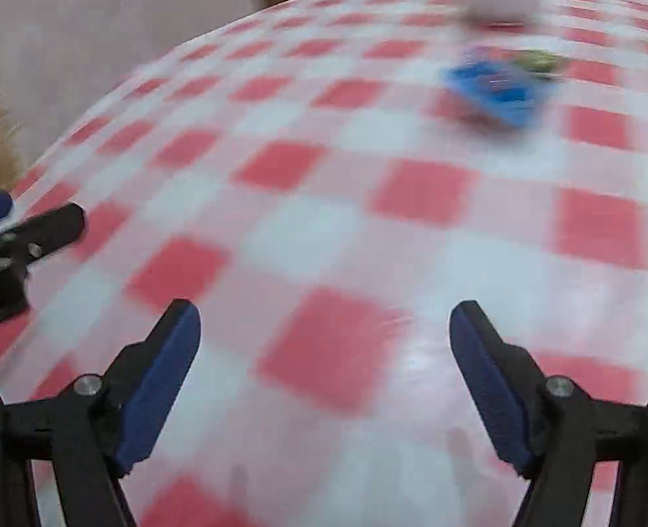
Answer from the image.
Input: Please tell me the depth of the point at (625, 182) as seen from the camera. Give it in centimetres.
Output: 19.8
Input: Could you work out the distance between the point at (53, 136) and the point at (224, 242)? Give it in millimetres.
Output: 1280
